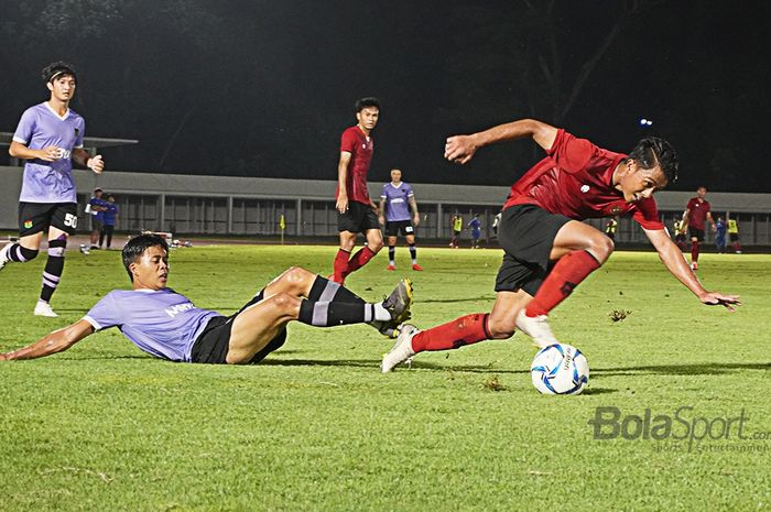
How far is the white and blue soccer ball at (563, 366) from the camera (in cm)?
695.7
